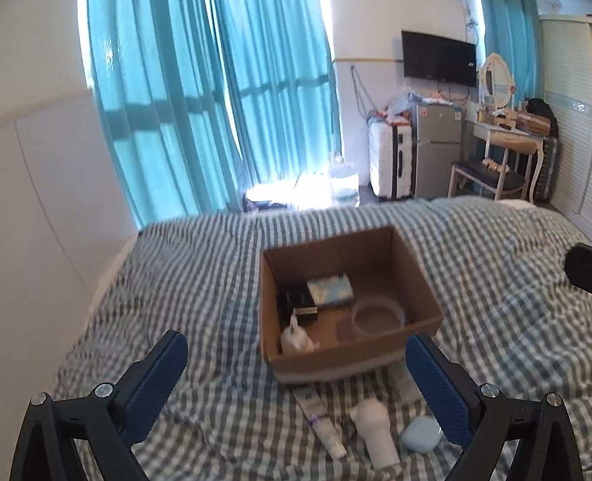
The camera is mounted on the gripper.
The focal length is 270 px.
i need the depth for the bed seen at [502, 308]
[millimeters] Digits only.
315

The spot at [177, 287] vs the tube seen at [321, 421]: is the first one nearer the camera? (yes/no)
no

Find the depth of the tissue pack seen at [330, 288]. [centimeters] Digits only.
43.4

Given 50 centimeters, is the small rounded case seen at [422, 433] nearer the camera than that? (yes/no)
yes

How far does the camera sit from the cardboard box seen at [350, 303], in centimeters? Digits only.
42.9

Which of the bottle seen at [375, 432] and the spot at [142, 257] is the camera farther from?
spot at [142, 257]

